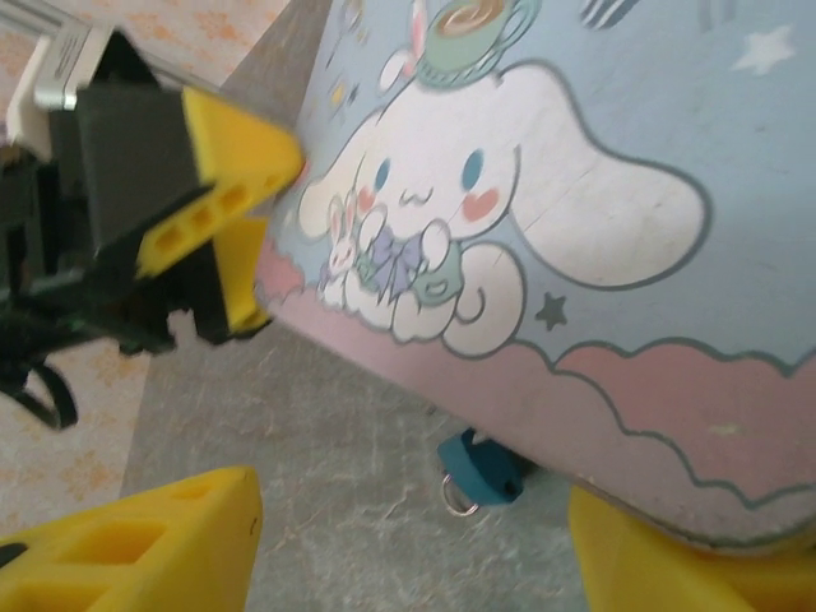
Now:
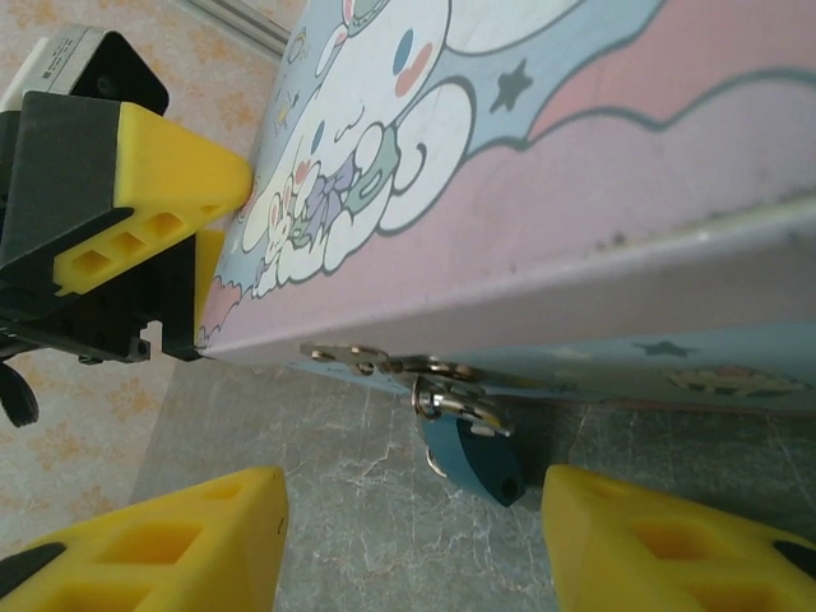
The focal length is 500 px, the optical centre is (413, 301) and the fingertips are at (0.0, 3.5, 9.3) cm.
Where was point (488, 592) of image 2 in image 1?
[525, 603]
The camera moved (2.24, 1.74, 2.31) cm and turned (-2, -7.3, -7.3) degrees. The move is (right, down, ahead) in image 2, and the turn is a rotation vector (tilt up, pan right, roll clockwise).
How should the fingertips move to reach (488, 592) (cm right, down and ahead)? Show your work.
In image 1: (525, 603)
Lens distortion: small
With the camera's turn undone = (525, 603) rotated by (2, 7.3, 7.3) degrees = (552, 605)
Parallax in x = 552 − 488 = 64 px
Pixels from centre = 552 − 413 = 139 px
Depth = (focal length × move right − pixels from centre × move ahead) ÷ parallax = (500 × 2.24 − 139 × 2.31) ÷ 64 = (1120 − 321.09) ÷ 64 = 798.91 ÷ 64 = 12.5 cm
Right of the camera = (x − centre x) × depth ÷ focal length = (488 − 413) × 12.5 ÷ 500 = 1.9 cm
Down from the camera = (y − centre y) × depth ÷ focal length = (592 − 301) × 12.5 ÷ 500 = 7.3 cm
From the fingertips = (right, down, depth) − fingertips = (1.9, 7.3, 12.5) − (0.0, 3.5, 9.3) = (1.9, 3.8, 3.2) cm
If I closed now, would that point be between the fingertips? no
